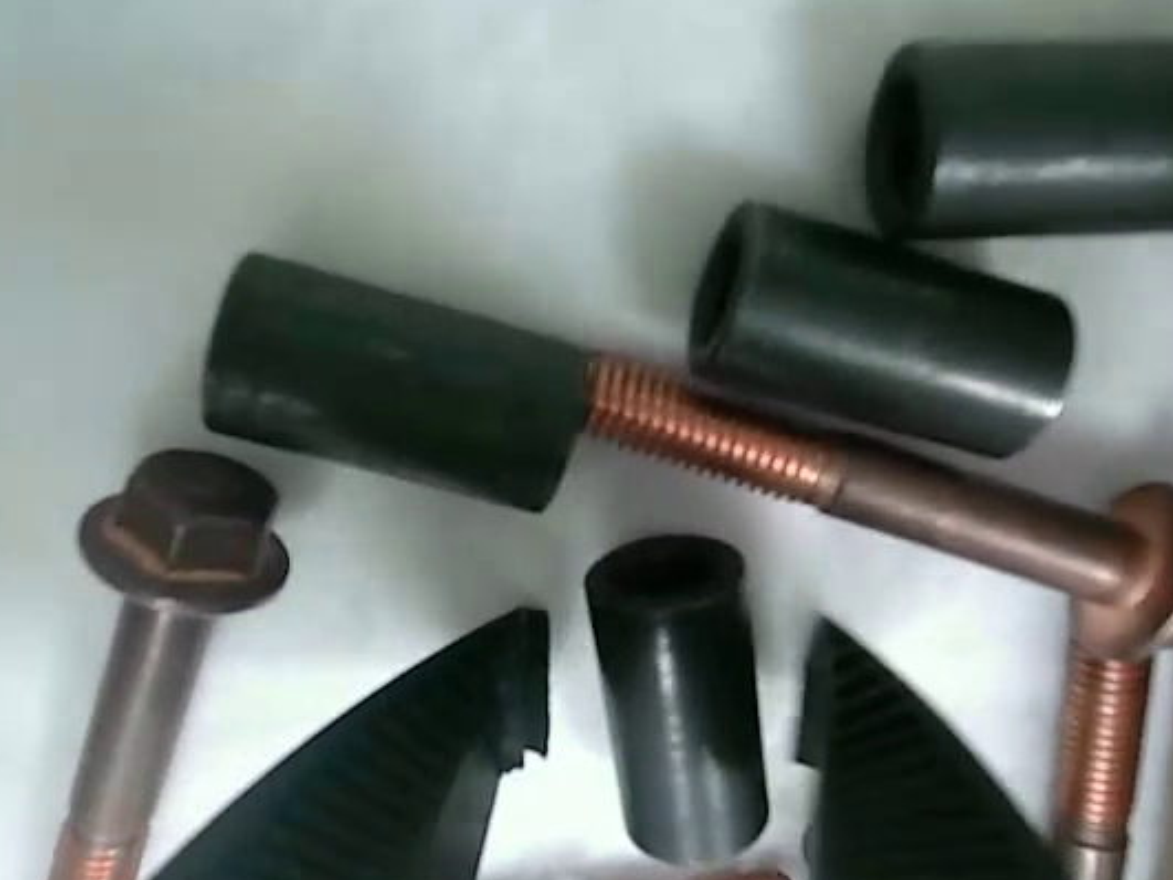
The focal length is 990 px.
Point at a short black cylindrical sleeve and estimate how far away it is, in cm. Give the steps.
Pixel: (677, 737)
Edges: (659, 535), (701, 862)
Span in the image = sqrt((701 - 659)^2 + (862 - 535)^2) = 330 px
True span ≈ 3.7 cm
Depth = focal length * true span / span in the image = 990 * 3.7 / 330 = 11.1 cm
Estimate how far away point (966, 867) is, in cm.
8.6
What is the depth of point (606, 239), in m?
0.104
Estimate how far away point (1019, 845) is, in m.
0.089
